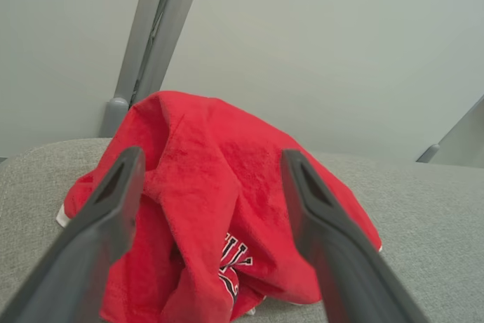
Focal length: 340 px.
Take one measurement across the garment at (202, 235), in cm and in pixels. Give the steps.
True size ≈ 15.4 cm
Endpoints: (128, 113), (248, 310)
Apparent size = sqrt((248 - 128)^2 + (310 - 113)^2) = 231 px
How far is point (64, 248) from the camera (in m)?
0.072
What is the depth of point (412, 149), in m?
1.071
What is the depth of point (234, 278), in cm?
19.3
